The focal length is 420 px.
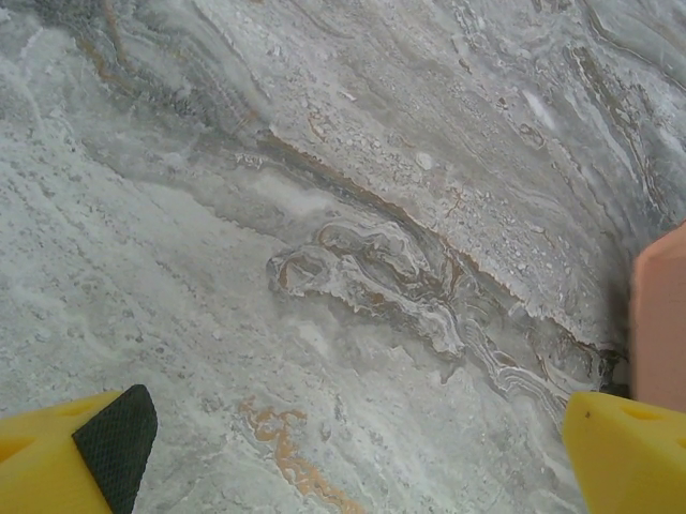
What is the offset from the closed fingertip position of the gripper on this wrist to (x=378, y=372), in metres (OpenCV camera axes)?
(0.012, 0.016, 0.096)

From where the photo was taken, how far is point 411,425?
0.619 feet

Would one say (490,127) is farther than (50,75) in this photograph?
Yes

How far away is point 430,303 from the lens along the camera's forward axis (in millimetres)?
209

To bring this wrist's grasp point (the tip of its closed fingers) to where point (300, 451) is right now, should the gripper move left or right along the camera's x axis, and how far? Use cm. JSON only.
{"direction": "left", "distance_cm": 2.0}

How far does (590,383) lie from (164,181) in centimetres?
24.9

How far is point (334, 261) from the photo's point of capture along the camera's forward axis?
193 mm

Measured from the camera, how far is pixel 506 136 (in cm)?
26.4

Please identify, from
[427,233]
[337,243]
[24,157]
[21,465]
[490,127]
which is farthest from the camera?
[490,127]

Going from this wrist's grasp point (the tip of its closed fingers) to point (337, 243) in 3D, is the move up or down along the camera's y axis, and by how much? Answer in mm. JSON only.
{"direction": "up", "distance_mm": 42}

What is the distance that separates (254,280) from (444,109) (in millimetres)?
154

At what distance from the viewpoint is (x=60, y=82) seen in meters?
0.16

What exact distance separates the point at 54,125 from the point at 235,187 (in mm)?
70

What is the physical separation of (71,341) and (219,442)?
6.3 cm

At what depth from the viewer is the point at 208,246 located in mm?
171

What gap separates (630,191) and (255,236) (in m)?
0.28

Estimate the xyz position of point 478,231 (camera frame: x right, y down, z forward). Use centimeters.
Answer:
(7.3, -1.4, 23.4)

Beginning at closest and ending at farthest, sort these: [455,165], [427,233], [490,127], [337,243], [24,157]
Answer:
1. [24,157]
2. [337,243]
3. [427,233]
4. [455,165]
5. [490,127]

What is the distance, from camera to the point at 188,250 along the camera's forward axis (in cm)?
16.8

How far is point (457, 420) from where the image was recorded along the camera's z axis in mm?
199

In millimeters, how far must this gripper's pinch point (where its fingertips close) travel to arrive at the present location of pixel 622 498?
52

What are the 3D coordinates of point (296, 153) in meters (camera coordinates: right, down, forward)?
(-0.024, -0.049, 0.199)

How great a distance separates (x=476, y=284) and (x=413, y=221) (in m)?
0.05

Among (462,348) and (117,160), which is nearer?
(117,160)

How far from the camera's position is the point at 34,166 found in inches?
6.00

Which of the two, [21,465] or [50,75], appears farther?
[50,75]

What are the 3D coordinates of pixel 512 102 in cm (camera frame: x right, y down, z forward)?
(10.8, -10.2, 27.5)
